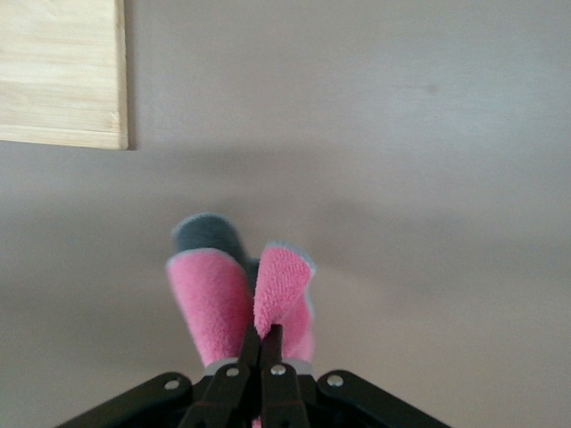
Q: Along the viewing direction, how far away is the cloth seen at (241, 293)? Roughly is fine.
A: 18 cm
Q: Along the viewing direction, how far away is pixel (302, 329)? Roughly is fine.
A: 17 cm
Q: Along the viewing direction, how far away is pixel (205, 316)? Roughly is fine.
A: 17 cm
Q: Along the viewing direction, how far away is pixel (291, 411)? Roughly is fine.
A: 9 cm
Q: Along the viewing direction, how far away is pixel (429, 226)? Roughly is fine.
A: 37 cm
